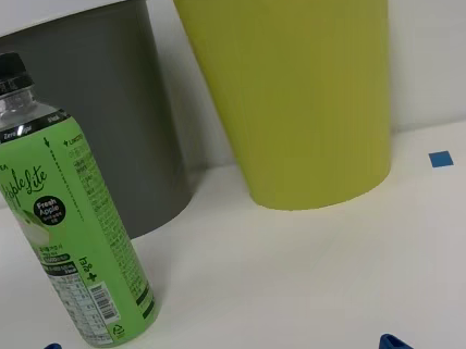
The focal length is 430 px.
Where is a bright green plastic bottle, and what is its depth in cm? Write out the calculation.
Position in the image: (65, 222)
Opposite edges: (17, 219), (100, 174)
Size in pixels = sqrt((100 - 17)^2 + (219 - 174)^2) = 94 px
Real size: about 6.0 cm
Distance from the camera = focal length * real size / size in pixels = 430 * 6.0 / 94 = 27.4 cm
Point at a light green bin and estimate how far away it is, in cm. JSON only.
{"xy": [301, 65], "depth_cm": 35.6}
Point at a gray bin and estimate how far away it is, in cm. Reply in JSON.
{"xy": [105, 120], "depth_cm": 41.7}
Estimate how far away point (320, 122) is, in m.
0.381
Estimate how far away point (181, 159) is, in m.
0.514
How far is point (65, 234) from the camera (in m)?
0.270
